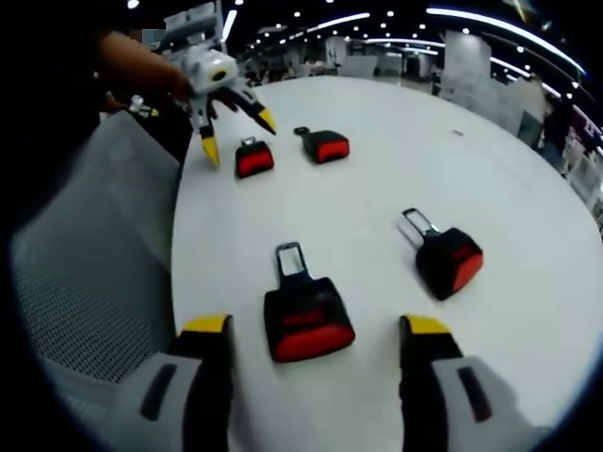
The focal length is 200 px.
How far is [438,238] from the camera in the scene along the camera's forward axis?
12.8 centimetres

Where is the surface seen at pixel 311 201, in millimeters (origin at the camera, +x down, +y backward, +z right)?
(-30, -204, 4)

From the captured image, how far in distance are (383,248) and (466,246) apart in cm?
7.0

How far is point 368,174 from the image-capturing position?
0.23 metres

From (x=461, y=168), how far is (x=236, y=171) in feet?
1.14

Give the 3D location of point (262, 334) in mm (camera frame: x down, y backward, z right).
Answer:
(70, -120, -31)

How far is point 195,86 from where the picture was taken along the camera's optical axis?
0.19 m

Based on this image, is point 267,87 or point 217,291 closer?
point 217,291

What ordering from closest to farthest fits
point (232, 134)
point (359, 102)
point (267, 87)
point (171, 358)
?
1. point (171, 358)
2. point (232, 134)
3. point (359, 102)
4. point (267, 87)

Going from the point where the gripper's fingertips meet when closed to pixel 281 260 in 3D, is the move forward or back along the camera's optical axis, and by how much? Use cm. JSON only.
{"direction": "forward", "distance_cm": 3.4}

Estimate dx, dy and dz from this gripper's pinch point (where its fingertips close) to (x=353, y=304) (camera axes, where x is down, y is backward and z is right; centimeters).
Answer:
(-1.1, -0.4, 2.8)

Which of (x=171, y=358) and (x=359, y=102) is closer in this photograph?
(x=171, y=358)

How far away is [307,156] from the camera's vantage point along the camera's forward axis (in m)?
0.27

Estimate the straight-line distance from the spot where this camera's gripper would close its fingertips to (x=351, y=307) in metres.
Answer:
0.03

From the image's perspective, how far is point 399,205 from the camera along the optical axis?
0.19 metres

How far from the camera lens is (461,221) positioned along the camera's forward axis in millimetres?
166

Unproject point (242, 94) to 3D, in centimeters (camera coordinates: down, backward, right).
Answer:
(-22.0, -25.3, -10.5)

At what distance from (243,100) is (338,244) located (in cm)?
27.2

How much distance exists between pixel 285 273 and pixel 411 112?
1.863 ft

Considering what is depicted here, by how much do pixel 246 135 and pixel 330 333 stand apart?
41.0 centimetres

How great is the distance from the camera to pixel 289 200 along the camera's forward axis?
20.9 centimetres

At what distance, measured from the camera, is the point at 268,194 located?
221 millimetres

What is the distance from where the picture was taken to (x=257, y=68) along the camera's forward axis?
3764mm

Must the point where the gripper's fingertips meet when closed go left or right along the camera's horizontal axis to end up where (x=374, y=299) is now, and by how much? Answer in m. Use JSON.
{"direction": "right", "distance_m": 0.043}

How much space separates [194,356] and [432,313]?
0.15 meters

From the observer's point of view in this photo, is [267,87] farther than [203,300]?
Yes

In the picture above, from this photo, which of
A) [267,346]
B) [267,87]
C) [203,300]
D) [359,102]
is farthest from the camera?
[267,87]
